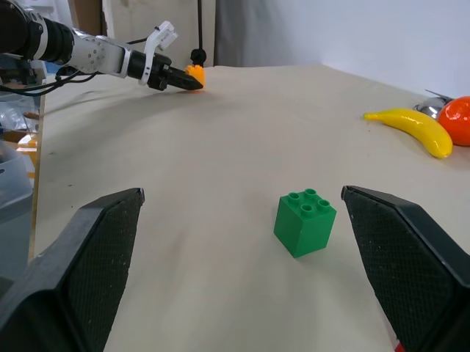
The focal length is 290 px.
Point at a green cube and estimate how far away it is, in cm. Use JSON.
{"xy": [305, 215], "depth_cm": 21.1}
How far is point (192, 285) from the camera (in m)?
0.206
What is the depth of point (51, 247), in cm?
6.2
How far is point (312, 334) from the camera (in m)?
0.177
